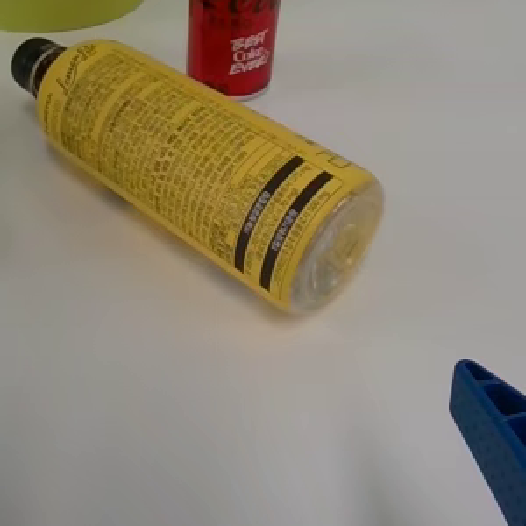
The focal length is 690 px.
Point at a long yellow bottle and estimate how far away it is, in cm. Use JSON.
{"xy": [291, 220], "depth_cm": 24.7}
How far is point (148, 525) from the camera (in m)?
0.213
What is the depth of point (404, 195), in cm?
35.0
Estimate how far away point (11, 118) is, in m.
0.388
